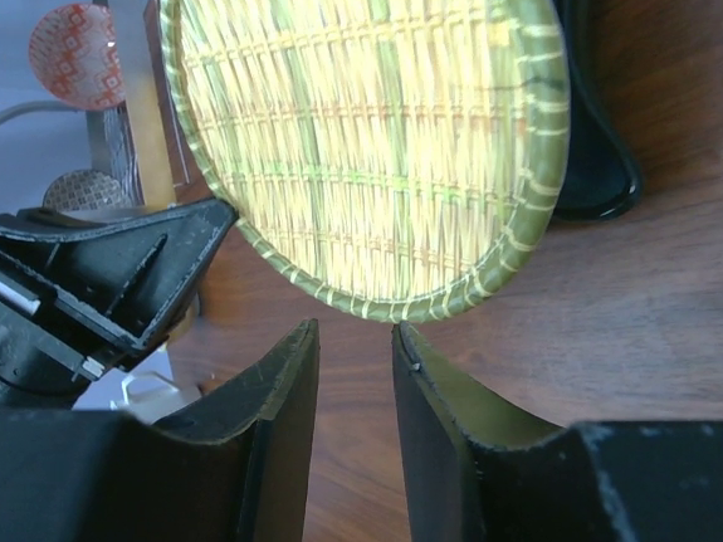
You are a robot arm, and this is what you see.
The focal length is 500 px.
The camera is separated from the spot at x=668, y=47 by 0.17 m.
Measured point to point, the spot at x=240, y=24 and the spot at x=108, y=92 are 0.46 m apart.
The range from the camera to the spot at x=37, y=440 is 0.03 m.
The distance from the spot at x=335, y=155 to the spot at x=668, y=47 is 0.13 m.
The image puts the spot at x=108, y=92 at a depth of 0.57 m.
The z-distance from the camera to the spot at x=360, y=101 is 0.18 m.
